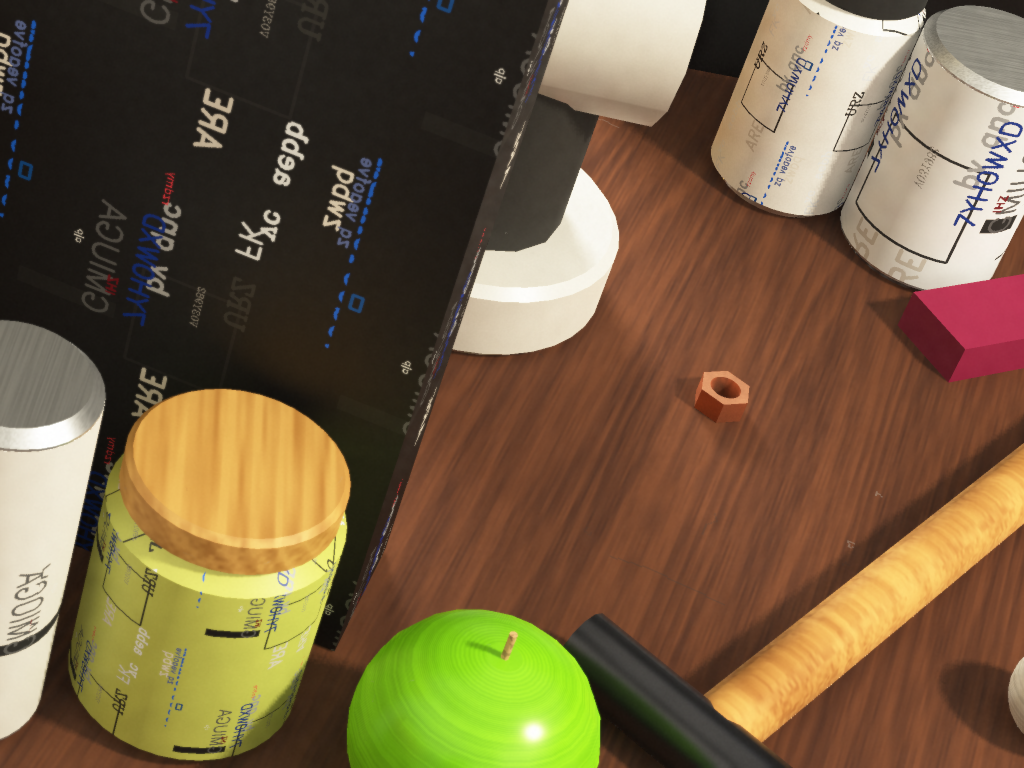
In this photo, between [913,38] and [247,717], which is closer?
[247,717]

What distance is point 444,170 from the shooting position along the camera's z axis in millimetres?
682

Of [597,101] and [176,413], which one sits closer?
[176,413]

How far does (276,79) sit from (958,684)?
1.186 ft

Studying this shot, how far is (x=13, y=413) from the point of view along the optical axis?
2.145 feet

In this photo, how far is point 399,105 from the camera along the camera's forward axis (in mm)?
674

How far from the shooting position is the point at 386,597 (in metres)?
0.831

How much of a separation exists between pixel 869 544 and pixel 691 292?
151 millimetres

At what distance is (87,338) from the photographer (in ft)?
2.474

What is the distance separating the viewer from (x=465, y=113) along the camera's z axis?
26.35 inches

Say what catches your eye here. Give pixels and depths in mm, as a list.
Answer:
- nut [721,396]: 951 mm

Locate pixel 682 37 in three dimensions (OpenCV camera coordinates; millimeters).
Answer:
(62, -126, 868)

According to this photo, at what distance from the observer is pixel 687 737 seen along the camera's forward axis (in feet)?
2.587

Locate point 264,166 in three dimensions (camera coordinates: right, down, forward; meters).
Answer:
(-0.072, -0.063, 0.698)

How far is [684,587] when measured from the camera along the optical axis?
0.876 metres

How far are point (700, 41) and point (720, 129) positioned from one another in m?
0.079

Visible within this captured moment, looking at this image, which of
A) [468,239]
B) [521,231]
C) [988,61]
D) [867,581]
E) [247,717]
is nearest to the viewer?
[468,239]

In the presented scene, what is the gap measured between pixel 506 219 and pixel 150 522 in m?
0.277
